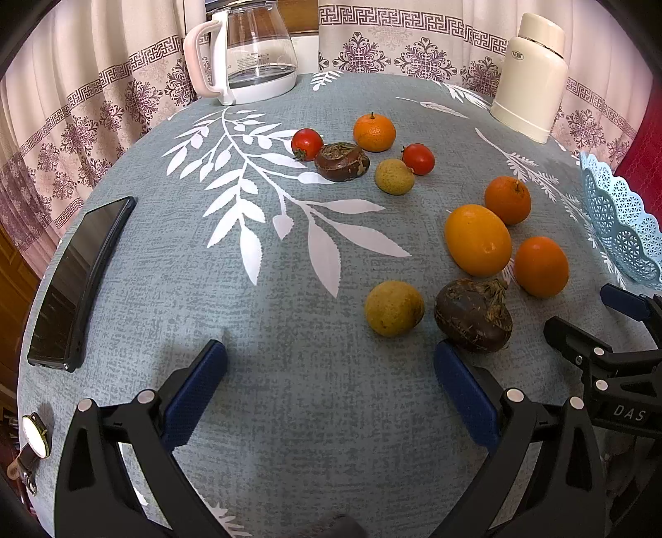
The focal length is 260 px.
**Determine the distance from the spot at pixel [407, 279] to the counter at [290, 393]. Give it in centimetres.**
8 centimetres.

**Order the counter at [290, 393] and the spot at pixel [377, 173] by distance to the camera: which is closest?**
The counter at [290, 393].

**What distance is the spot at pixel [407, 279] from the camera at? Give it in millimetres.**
135 millimetres.

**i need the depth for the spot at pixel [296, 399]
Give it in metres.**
0.10 metres.

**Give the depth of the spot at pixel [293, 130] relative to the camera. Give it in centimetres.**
24 centimetres.

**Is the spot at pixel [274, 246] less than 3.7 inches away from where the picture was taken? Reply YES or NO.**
NO.

